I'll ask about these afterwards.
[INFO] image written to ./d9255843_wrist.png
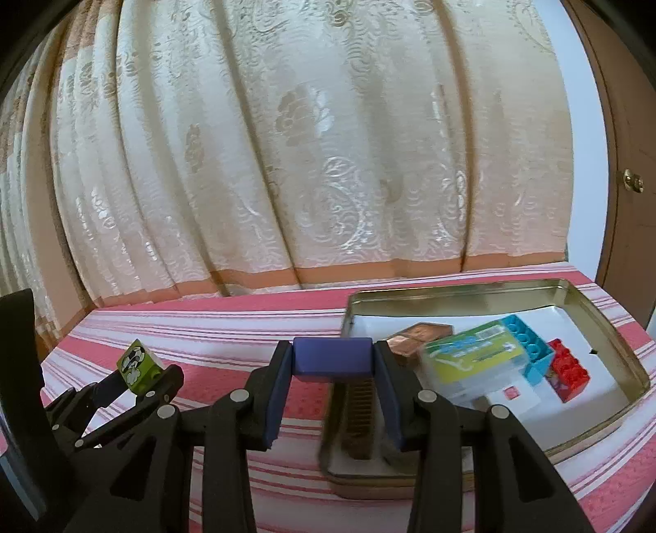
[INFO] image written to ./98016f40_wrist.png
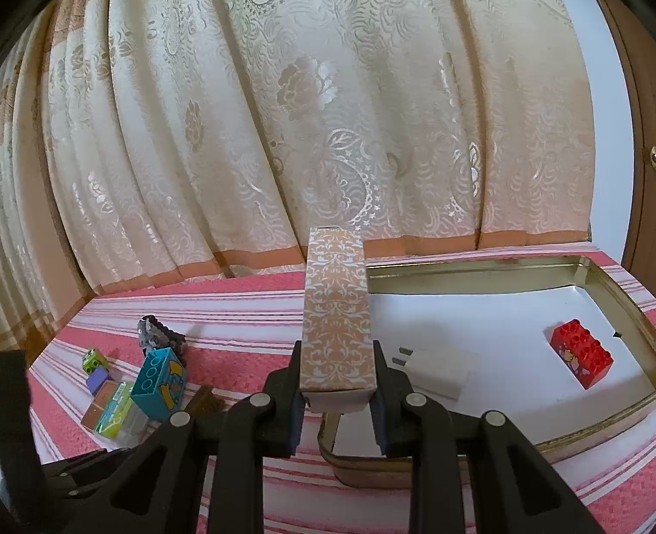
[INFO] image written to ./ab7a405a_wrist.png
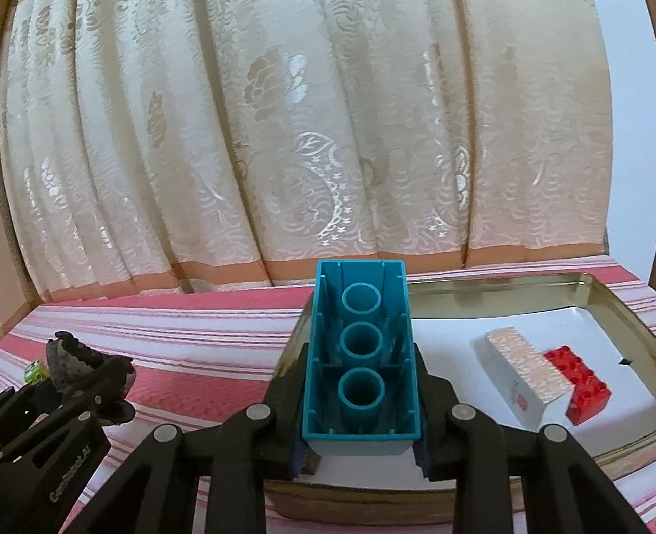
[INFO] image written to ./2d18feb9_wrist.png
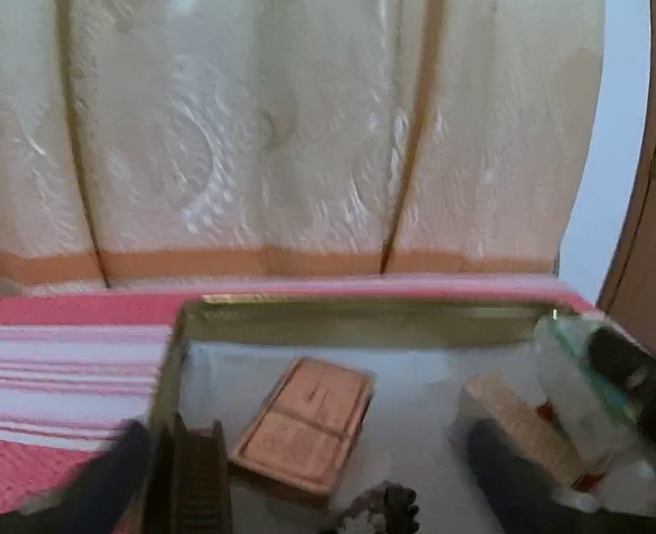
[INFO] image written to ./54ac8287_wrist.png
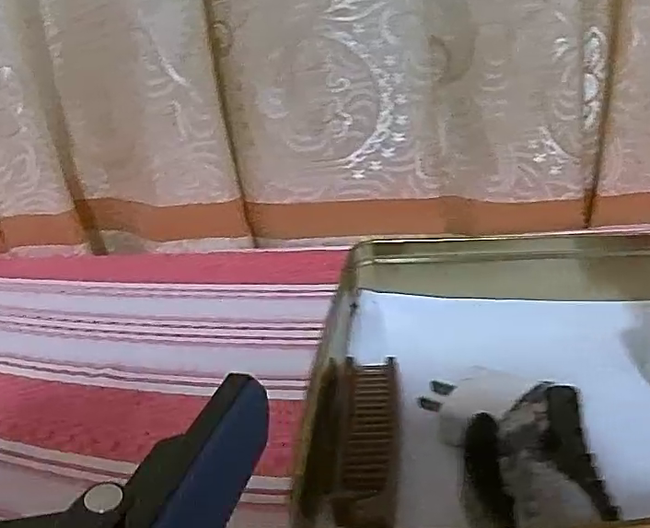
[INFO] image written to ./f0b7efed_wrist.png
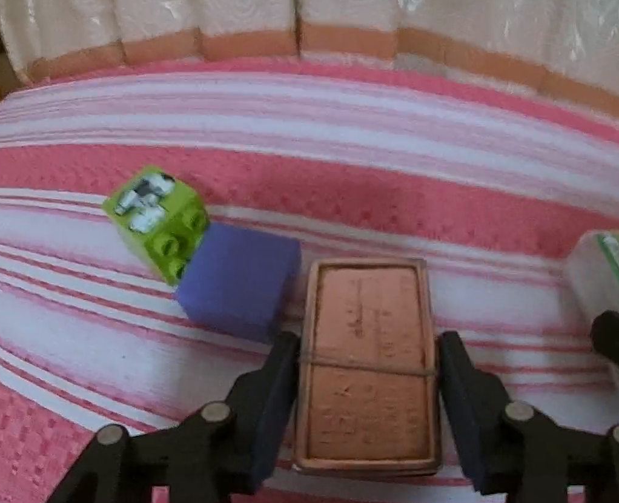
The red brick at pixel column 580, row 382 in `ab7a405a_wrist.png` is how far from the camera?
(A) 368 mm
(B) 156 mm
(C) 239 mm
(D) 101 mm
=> B
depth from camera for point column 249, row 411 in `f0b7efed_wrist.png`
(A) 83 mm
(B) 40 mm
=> A
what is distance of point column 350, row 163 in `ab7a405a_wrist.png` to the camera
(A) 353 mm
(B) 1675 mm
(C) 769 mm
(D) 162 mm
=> A
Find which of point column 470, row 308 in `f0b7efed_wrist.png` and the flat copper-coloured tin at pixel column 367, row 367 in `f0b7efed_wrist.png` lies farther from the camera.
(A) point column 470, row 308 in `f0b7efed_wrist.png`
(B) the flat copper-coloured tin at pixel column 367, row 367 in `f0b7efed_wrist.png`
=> A
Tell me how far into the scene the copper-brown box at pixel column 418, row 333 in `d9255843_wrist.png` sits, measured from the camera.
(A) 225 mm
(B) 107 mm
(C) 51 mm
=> A
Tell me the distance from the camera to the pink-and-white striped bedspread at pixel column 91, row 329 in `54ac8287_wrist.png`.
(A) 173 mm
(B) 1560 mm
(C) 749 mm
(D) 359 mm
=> D
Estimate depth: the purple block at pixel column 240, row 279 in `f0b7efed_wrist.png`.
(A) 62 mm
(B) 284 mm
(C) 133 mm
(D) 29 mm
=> C
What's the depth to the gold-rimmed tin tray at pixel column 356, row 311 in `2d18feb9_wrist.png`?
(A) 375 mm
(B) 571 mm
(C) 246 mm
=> C
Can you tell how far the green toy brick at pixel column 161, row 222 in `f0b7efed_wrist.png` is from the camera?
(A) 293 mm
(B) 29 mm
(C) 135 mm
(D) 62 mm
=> C
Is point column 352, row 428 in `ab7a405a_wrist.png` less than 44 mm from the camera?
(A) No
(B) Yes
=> A
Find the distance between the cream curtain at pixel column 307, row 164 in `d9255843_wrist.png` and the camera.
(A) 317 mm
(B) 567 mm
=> A
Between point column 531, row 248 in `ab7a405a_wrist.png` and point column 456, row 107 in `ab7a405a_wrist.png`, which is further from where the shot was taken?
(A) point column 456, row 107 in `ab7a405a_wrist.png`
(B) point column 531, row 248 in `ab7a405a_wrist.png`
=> B
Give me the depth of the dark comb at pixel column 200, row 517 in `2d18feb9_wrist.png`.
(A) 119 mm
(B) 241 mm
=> A
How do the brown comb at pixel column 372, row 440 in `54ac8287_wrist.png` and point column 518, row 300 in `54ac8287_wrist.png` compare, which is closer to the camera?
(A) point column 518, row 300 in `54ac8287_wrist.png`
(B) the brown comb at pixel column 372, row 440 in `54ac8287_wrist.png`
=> B
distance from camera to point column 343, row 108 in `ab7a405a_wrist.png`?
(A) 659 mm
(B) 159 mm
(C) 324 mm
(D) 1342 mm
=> C
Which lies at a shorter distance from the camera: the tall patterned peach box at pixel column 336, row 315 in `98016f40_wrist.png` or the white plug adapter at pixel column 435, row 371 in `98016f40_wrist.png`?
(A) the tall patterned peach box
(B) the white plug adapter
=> A
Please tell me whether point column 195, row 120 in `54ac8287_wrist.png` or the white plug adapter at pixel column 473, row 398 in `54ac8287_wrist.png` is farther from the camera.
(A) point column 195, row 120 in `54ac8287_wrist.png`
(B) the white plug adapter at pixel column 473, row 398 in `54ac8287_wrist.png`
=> A
